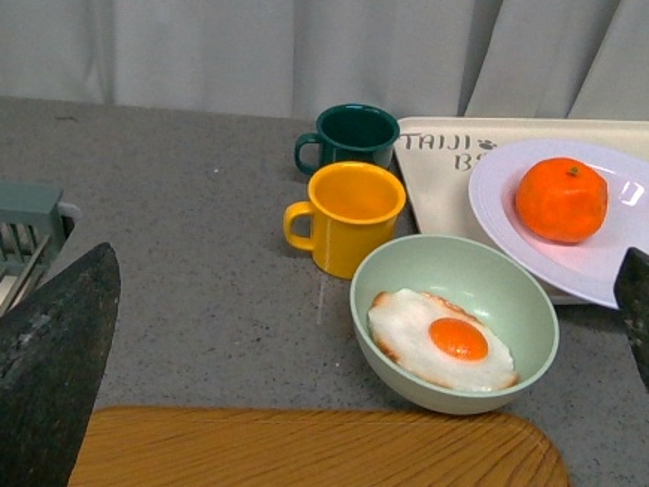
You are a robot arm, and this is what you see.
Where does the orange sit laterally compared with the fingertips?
right 202 millimetres
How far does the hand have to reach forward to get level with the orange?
roughly 333 millimetres
